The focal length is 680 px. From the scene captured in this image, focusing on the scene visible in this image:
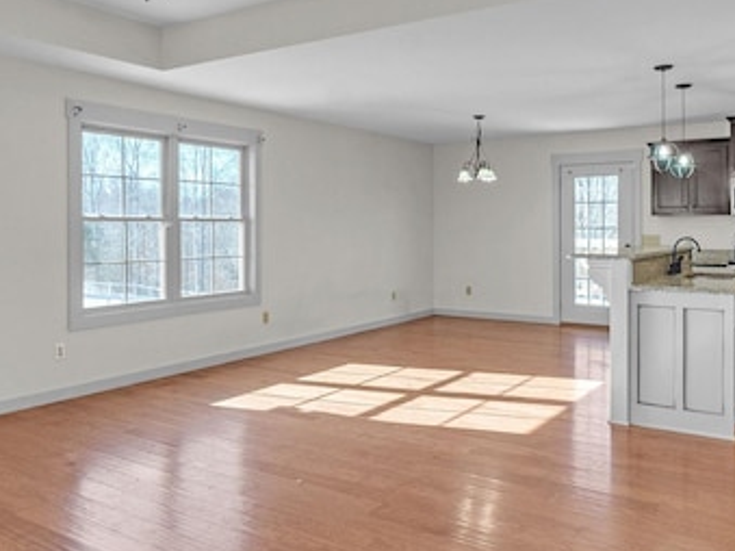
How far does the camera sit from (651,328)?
171 inches

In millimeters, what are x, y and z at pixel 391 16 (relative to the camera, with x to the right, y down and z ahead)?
(150, -1556, 4086)

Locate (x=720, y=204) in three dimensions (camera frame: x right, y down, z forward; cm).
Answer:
(392, -78, 735)

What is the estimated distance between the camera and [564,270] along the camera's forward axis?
29.1 ft

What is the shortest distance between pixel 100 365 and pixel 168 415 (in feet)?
3.61

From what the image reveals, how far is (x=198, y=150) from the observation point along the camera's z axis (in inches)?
256

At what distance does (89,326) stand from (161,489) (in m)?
2.45

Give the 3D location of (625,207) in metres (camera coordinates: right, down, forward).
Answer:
(3.23, -0.85, 8.35)

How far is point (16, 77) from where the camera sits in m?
5.01

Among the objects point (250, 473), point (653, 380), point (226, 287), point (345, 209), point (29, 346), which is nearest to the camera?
point (250, 473)

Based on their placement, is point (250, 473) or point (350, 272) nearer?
point (250, 473)

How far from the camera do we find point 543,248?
8.99m

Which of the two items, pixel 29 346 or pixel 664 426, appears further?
pixel 29 346

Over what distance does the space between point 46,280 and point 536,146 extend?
625 cm

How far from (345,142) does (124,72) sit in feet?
10.9

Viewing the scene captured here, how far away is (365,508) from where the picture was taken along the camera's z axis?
3172 millimetres

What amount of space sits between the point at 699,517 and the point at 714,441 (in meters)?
1.22

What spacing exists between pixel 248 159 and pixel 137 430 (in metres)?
3.32

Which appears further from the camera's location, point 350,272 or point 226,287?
point 350,272

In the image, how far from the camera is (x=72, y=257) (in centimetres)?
540

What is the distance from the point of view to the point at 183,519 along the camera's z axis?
3098mm

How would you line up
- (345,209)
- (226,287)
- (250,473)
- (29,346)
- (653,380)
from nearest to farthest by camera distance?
(250,473) → (653,380) → (29,346) → (226,287) → (345,209)

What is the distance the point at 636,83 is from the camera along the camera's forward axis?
5650mm
